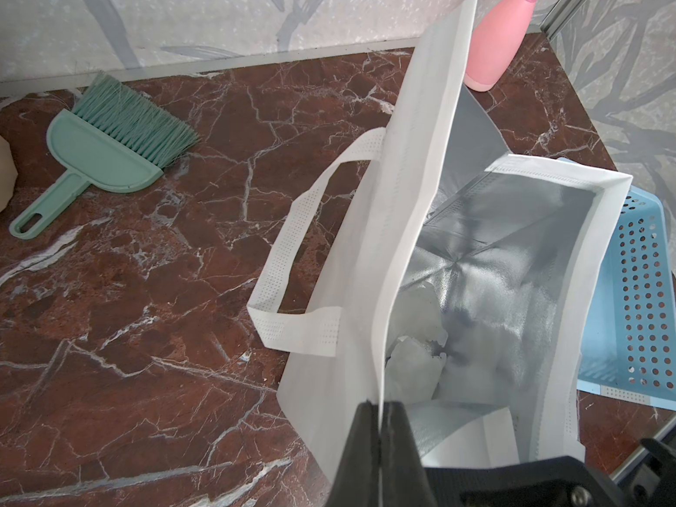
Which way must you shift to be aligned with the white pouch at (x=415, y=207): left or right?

I'd say right.

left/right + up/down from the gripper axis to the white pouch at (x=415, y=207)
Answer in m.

Shift 0.01m right and 0.05m up.

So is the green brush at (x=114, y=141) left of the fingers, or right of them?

For the green brush at (x=114, y=141), it's left.

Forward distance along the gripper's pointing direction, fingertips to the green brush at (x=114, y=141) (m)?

About 0.30m, forward only.

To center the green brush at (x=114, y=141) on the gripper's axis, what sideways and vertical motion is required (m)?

Move the gripper 0.31m left and 0.04m up.

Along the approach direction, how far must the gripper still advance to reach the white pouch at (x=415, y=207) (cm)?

4cm forward.

